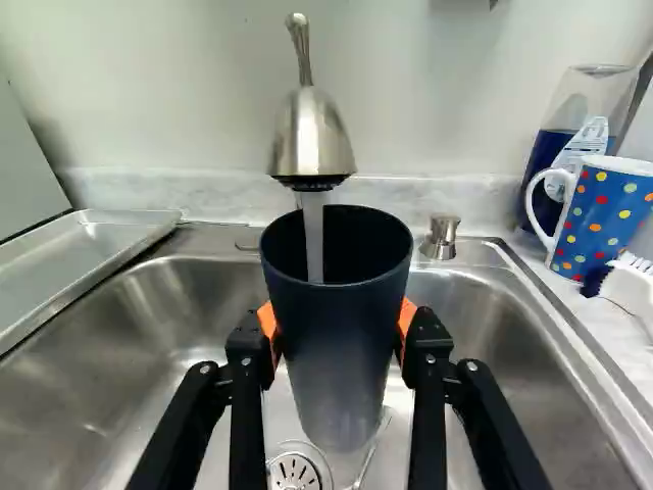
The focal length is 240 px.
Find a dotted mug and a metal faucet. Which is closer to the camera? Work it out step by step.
Dotted mug: at (608, 191), depth ≈ 25.7 cm
Metal faucet: at (439, 245), depth ≈ 35.1 cm
Comparison: 25.7 < 35.1
Answer: dotted mug
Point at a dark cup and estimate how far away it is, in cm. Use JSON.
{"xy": [339, 322], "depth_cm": 9.4}
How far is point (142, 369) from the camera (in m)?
0.35
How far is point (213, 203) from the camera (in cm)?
46.4
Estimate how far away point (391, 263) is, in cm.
13.0
